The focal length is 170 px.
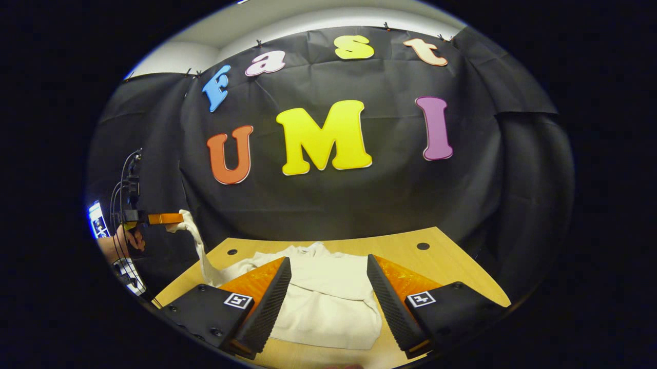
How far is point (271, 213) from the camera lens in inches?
28.24

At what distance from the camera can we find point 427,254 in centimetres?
47.0

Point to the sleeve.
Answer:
[197,246]

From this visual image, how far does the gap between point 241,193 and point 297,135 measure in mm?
409

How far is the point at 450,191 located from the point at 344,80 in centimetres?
72.1

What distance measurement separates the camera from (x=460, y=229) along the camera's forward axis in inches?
23.35

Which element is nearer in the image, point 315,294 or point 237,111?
point 315,294

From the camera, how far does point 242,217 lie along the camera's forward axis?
741 mm

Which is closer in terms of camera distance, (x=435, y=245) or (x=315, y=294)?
(x=315, y=294)

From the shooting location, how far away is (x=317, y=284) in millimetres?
417

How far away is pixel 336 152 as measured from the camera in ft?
2.039

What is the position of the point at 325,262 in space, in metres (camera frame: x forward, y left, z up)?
(0.529, 0.012, -0.298)

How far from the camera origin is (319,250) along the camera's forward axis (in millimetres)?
619

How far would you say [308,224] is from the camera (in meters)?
0.708

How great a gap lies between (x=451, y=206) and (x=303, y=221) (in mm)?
686

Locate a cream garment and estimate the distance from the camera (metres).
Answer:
[323, 297], 0.363 metres

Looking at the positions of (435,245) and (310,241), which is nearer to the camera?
(435,245)

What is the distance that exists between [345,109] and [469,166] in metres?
0.625

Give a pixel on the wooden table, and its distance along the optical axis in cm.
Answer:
(451, 279), 30.9 cm

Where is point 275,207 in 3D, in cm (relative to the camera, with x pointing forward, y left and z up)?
(70.7, 23.8, -9.9)
